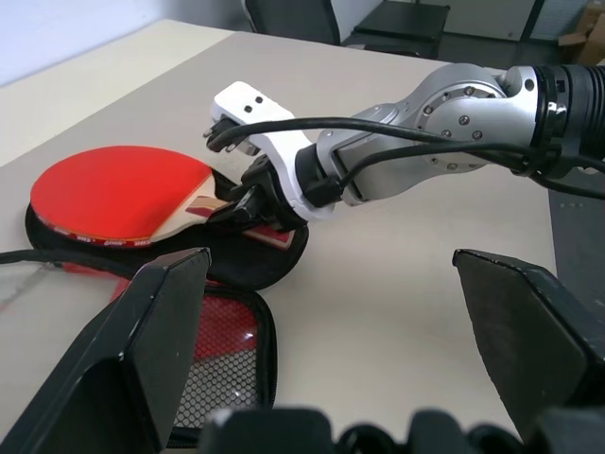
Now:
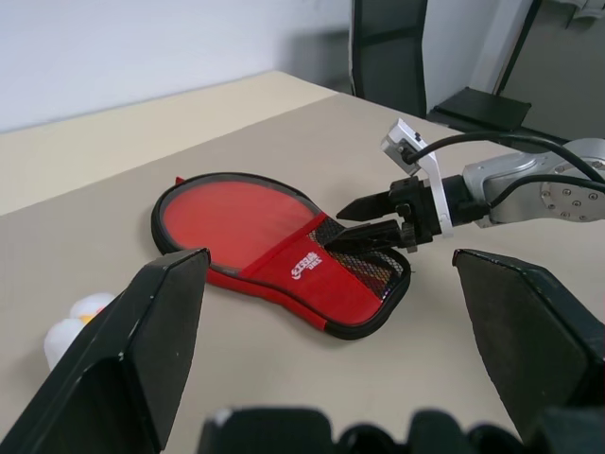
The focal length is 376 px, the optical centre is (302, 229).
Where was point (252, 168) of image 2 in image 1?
[141, 138]
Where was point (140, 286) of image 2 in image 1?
on the gripper
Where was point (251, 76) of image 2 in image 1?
[137, 30]
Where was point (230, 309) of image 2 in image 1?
hidden
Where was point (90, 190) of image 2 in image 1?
out of view
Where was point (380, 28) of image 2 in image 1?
out of view
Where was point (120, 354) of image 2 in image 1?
on the gripper
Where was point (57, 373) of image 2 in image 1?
on the gripper
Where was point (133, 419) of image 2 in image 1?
on the gripper
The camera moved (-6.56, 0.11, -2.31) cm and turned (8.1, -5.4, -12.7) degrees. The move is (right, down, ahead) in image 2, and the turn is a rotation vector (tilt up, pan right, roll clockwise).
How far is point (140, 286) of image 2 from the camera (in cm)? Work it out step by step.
In image 1: it moves with the camera, so can't triangulate
Estimated depth ≈ 7.1 cm
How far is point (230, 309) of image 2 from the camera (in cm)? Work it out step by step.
In image 1: hidden, so can't triangulate
Estimated depth ≈ 32.3 cm
